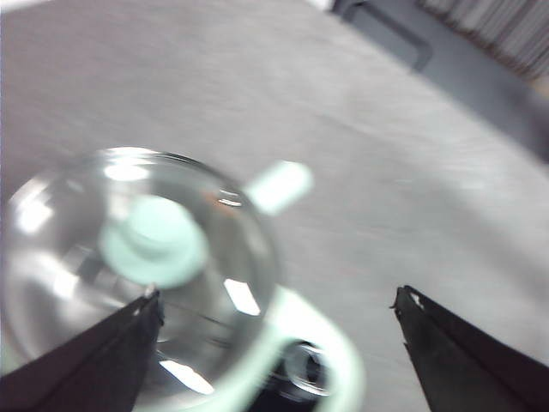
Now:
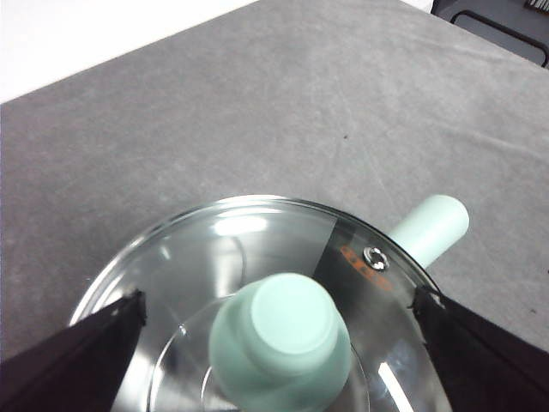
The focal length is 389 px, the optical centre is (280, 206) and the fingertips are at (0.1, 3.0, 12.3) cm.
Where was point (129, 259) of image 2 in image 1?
[42, 189]
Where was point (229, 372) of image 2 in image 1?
[117, 256]
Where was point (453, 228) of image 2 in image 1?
[302, 187]
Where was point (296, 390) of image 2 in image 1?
[162, 265]
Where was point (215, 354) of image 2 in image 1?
[110, 247]
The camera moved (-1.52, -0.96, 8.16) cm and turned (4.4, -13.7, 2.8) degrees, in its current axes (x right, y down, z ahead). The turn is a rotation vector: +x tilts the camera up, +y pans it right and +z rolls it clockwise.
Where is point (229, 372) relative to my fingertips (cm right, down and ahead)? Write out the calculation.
In image 1: (117, 256)
Lens distortion: small
With the camera's turn undone = (117, 256) rotated by (-4.4, 13.7, -2.8) degrees = (220, 288)
Disparity in y = 288 - 372 = -84 px
Pixels from centre = 288 - 206 = 82 px
Depth = (focal length * move down - pixels from centre * move ahead) / disparity = (389 * (-0.96) - 82 * 8.16) / (-84) = (-373.44 - 669.12) / (-84) = -1042.56 / (-84) = 12.4 cm
Right of the camera = (x - centre x) * depth / focal length = (229 - 280) * 12.4 / 389 = -1.6 cm
Down from the camera = (y - centre y) * depth / focal length = (372 - 206) * 12.4 / 389 = 5.3 cm
Offset = (right, down, depth) - fingertips = (-1.6, 5.3, 12.4) - (0.1, 3.0, 12.3) = (-1.7, 2.3, 0.1) cm
Between the fingers? no
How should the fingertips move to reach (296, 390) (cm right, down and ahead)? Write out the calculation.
In image 1: (162, 265)
Lens distortion: small
With the camera's turn undone = (162, 265) rotated by (-4.4, 13.7, -2.8) degrees = (261, 296)
Disparity in y = 296 - 390 = -94 px
Pixels from centre = 296 - 206 = 90 px
Depth = (focal length * move down - pixels from centre * move ahead) / disparity = (389 * (-0.96) - 90 * 8.16) / (-94) = (-373.44 - 734.4) / (-94) = -1107.84 / (-94) = 11.8 cm
Right of the camera = (x - centre x) * depth / focal length = (296 - 280) * 11.8 / 389 = 0.5 cm
Down from the camera = (y - centre y) * depth / focal length = (390 - 206) * 11.8 / 389 = 5.6 cm
Offset = (right, down, depth) - fingertips = (0.5, 5.6, 11.8) - (0.1, 3.0, 12.3) = (0.4, 2.6, -0.5) cm
Between the fingers? no
